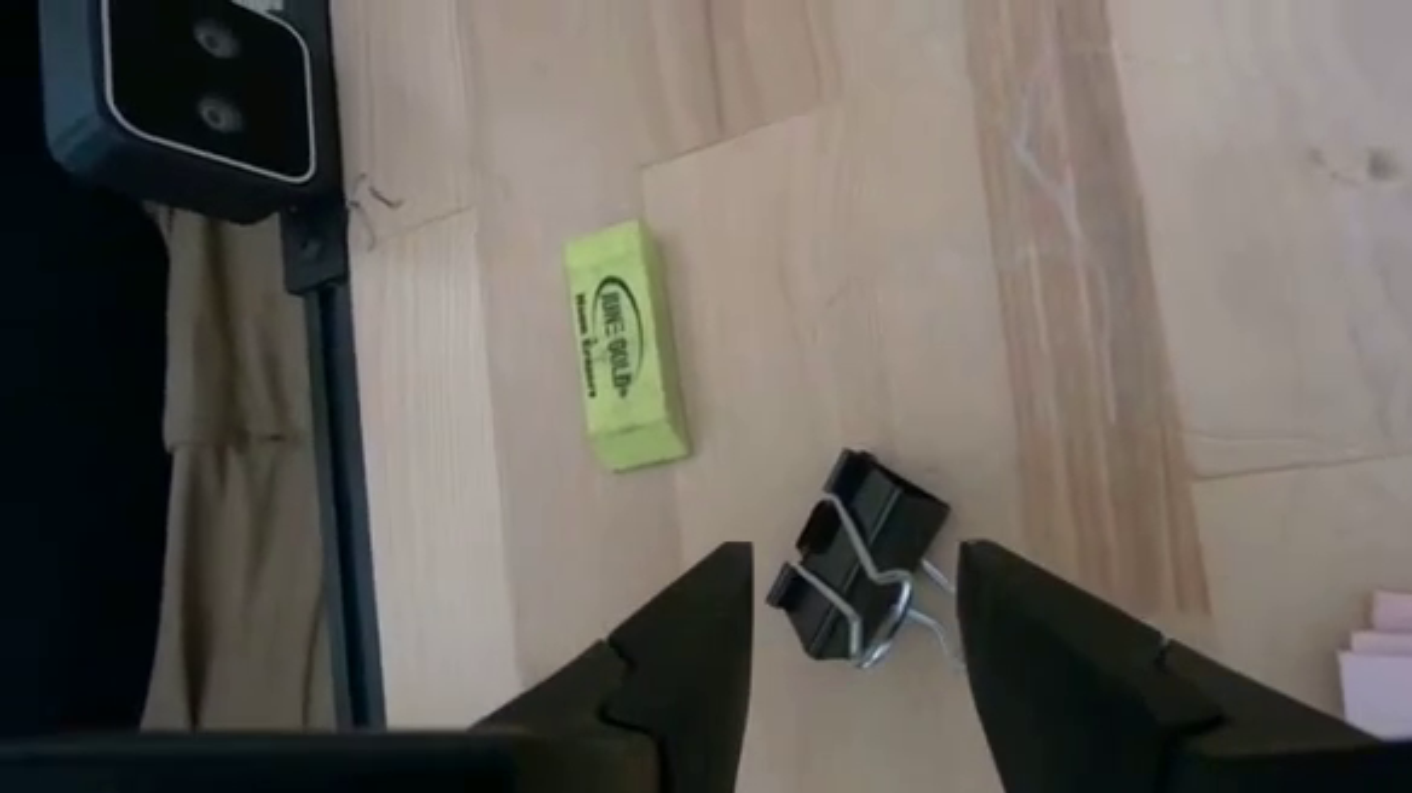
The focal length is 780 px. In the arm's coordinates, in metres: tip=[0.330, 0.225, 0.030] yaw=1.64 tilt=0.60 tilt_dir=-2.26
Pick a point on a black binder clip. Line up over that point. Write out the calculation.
Black binder clip: pixel (854, 557)
Where the gripper would land: (909, 552)
Offset right in the picture ≈ -0.009 m
Offset up in the picture ≈ 0.000 m
Picture right, in the arm's axes = (cos(yaw), sin(yaw)) = (cos(1.64), sin(1.64)) = (-0.069, 0.998)
Picture up, in the arm's axes = (-sin(yaw), cos(yaw)) = (-0.998, -0.069)
Move = offset right × picture right + offset up × picture up = -0.009 × (-0.069, 0.998) + 0.000 × (-0.998, -0.069) = (0.001, -0.009) m
New position = tip + move = (0.330, 0.225) + (0.001, -0.009) = (0.331, 0.216) m
Length of the move = √(0.001² + (-0.009)²) = 0.009 m
Lined up before moving (within 0.02 m)? 0.009 < 0.02, so yes
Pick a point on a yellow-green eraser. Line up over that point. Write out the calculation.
Yellow-green eraser: pixel (625, 344)
Where the gripper would land: (909, 552)
Offset right in the picture ≈ -0.058 m
Offset up in the picture ≈ 0.039 m
Picture right, in the arm's axes = (cos(yaw), sin(yaw)) = (cos(1.64), sin(1.64)) = (-0.069, 0.998)
Picture up, in the arm's axes = (-sin(yaw), cos(yaw)) = (-0.998, -0.069)
Move = offset right × picture right + offset up × picture up = -0.058 × (-0.069, 0.998) + 0.039 × (-0.998, -0.069) = (-0.035, -0.061) m
New position = tip + move = (0.330, 0.225) + (-0.035, -0.061) = (0.295, 0.164) m
Length of the move = √((-0.035)² + (-0.061)²) = 0.070 m
Lined up before moving (within 0.02 m)? 0.070 ≥ 0.02, so no
